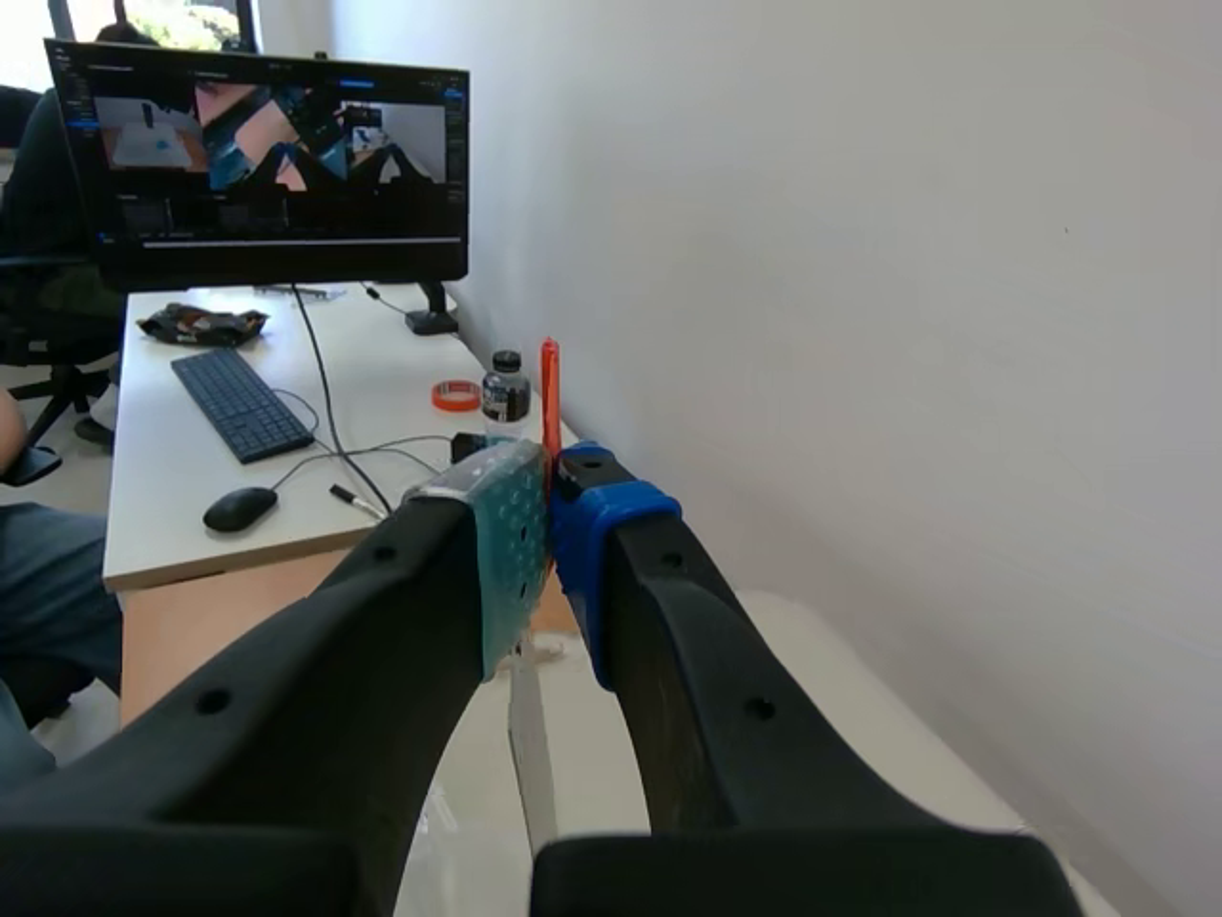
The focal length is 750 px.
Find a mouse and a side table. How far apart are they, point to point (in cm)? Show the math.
Mouse: pixel (243, 509), depth: about 100.7 cm
Side table: pixel (174, 535), depth: about 97.3 cm
Offset in the image plane: about 8.2 cm
Depth offset = 100.7 - 97.3 = 3.4 cm
Straight-line distance = sqrt(offset in the image plane^2 + depth offset^2) = sqrt(8.2^2 + 3.4^2) = 8.9 cm
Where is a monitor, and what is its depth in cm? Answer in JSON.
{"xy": [270, 163], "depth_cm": 122.5}
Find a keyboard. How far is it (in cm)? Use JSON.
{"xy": [239, 400], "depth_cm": 127.4}
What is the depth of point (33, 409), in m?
2.457
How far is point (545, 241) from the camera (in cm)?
134.3
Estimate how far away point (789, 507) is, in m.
0.892
